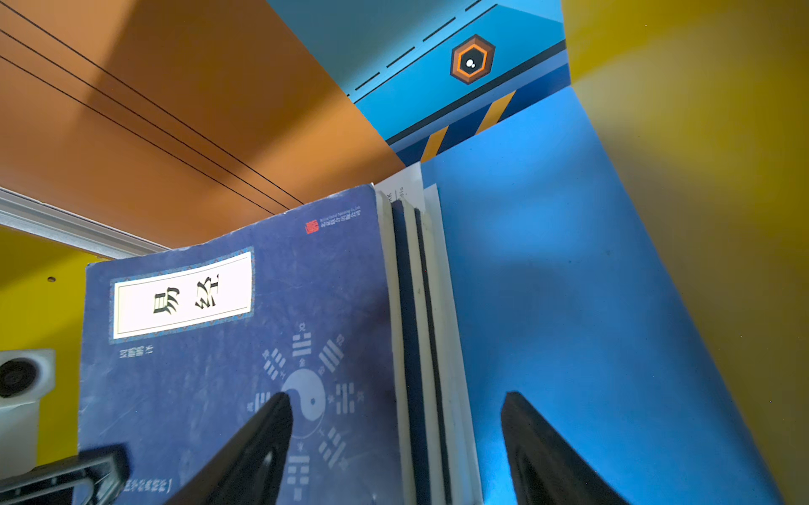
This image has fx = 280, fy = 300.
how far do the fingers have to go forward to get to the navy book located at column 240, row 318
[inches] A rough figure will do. 2 in.
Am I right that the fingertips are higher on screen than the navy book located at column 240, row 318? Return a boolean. False.
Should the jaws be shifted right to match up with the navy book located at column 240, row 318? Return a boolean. False
